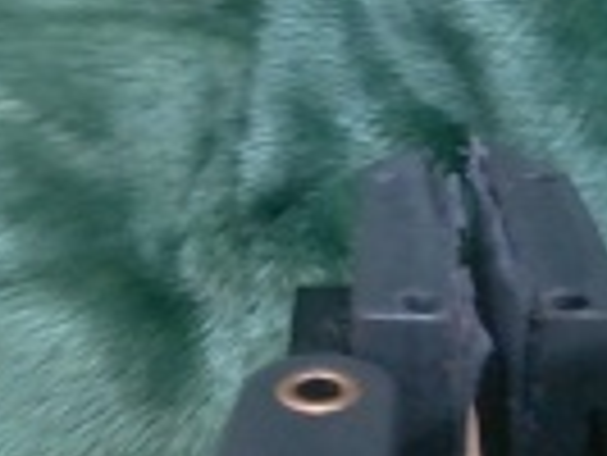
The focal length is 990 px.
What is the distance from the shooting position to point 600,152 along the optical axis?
107 mm

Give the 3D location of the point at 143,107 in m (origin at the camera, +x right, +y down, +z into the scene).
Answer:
(-0.020, -0.015, 0.124)

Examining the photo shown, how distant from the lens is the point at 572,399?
7.2 cm

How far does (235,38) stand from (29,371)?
48 millimetres

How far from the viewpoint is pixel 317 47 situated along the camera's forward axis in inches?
4.72

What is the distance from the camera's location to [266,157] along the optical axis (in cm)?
11.3

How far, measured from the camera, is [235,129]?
0.382 feet

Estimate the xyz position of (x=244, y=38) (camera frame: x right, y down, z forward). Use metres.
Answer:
(-0.007, -0.024, 0.126)

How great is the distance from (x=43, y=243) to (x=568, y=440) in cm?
6.8

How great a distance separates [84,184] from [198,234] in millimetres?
18

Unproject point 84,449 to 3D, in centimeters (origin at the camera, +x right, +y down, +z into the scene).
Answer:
(-2.2, 2.3, 10.4)

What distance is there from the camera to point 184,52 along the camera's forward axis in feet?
0.412

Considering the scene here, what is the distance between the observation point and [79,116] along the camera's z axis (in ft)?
0.400

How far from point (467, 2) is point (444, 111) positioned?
0.053ft

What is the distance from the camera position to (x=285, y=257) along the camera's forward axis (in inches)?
4.25

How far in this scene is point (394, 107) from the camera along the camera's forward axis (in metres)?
0.114

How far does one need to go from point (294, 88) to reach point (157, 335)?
33 millimetres
